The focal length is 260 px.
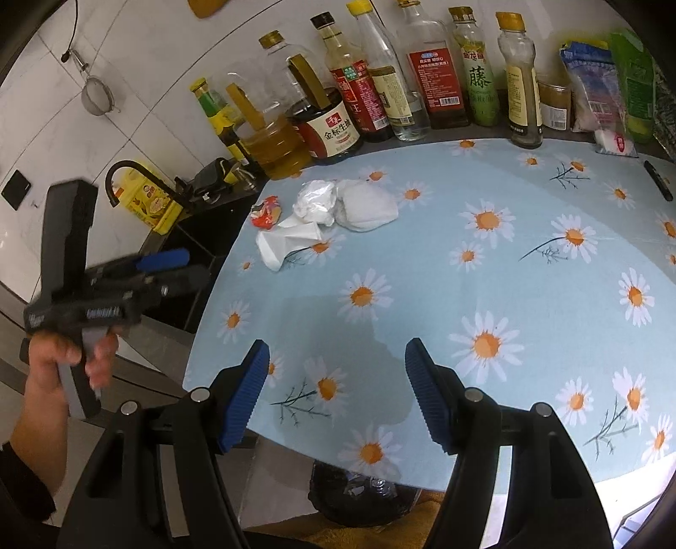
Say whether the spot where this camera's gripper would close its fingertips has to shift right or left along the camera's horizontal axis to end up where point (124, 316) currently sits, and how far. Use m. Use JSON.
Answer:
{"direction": "left", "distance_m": 0.136}

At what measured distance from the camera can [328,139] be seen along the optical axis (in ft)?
1.239

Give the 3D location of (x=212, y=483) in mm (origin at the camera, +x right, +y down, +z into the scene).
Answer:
(-29, 48, 42)

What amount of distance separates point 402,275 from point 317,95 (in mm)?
291

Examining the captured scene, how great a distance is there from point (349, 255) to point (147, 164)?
76.6 centimetres

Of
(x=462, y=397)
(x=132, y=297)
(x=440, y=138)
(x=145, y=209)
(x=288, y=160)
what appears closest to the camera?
(x=462, y=397)

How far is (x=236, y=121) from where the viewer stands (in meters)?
0.398

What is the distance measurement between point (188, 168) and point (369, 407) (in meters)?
0.802

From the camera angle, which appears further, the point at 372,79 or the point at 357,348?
the point at 372,79

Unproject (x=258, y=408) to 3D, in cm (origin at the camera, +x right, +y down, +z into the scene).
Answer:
(-8.4, 14.0, 25.1)

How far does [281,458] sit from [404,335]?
46.23 inches

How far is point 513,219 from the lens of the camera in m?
0.225

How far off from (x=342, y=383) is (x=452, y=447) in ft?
0.575

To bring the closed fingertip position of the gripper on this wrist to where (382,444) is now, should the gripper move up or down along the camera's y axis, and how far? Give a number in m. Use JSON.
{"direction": "down", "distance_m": 0.101}

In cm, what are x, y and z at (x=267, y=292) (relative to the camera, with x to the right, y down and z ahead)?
(-8.8, 1.5, 33.2)

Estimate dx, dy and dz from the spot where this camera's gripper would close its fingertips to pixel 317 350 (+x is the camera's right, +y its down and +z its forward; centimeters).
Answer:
(-1.9, 3.5, 12.8)

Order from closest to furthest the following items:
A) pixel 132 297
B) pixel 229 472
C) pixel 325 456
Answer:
pixel 132 297, pixel 325 456, pixel 229 472

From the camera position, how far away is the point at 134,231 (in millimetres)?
623

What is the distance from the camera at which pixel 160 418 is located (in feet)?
0.213

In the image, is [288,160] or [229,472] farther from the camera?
[229,472]

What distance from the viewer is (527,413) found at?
0.063 meters

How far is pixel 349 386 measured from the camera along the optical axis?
0.732ft

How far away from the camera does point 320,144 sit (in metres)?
0.387

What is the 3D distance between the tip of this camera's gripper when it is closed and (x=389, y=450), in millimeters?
123

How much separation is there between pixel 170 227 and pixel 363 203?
0.676 metres

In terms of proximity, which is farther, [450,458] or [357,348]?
[357,348]

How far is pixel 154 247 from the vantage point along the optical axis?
0.655m
